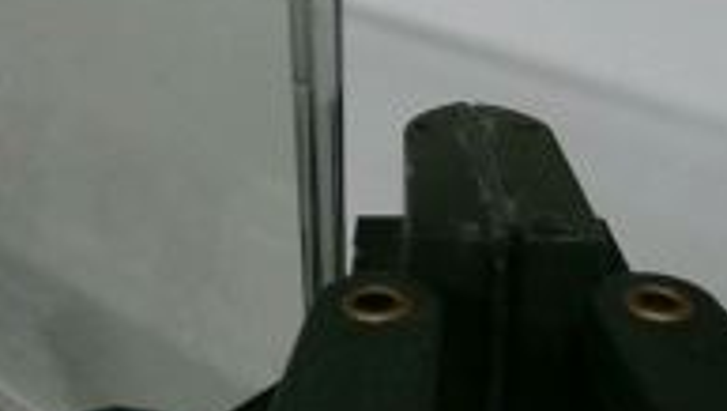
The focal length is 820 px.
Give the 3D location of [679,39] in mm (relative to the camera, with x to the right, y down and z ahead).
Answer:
(79, -41, 199)

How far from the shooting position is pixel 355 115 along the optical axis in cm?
21.1

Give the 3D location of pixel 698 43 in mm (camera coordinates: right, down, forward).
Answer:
(83, -40, 197)

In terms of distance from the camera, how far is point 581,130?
0.19 metres

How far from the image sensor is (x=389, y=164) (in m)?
0.20

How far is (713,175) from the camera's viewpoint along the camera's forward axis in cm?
18.0

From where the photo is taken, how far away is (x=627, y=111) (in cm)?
19.3

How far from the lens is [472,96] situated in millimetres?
205

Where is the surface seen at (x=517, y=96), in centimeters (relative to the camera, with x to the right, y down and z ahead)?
(3.9, -2.7, 20.2)

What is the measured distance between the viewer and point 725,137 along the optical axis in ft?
0.60

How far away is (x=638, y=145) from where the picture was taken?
188 mm

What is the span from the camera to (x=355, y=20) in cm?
22.7
